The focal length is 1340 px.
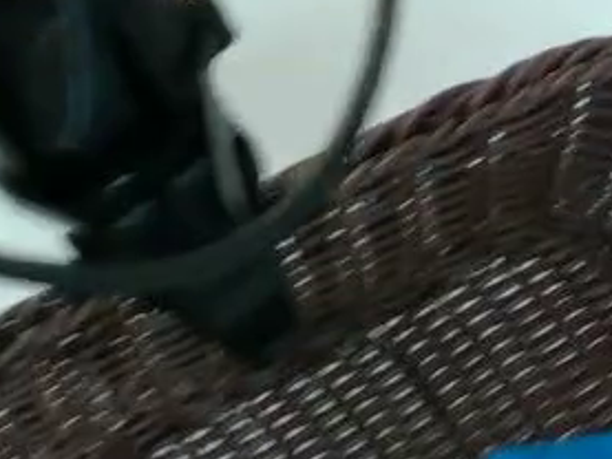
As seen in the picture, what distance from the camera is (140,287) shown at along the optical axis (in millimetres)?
330

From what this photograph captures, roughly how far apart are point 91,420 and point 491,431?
138 mm

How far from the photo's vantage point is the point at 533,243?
49.9cm

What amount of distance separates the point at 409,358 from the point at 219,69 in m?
0.156

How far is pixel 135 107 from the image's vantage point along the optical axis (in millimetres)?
322

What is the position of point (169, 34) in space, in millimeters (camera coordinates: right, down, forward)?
(-32, -46, 319)

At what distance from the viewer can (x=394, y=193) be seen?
0.428m

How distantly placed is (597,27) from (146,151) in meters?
0.300

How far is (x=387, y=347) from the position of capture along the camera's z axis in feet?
1.571

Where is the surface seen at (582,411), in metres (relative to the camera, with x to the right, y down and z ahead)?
(0.095, 0.063, 0.469)

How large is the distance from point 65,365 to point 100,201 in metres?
0.089

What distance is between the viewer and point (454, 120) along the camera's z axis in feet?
1.382

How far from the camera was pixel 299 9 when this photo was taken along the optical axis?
0.575 m

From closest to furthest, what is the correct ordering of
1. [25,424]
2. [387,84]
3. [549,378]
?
1. [25,424]
2. [549,378]
3. [387,84]

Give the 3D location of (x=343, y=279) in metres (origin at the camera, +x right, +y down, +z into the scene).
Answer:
(0.013, 0.017, 0.452)

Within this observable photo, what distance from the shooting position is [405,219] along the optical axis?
0.443 metres

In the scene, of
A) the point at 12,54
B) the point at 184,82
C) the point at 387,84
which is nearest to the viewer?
the point at 12,54

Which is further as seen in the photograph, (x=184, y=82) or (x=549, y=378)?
(x=549, y=378)

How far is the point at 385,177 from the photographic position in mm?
420

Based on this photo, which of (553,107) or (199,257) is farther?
(553,107)

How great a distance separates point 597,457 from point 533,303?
9.6 cm

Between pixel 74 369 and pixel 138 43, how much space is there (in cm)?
12.8
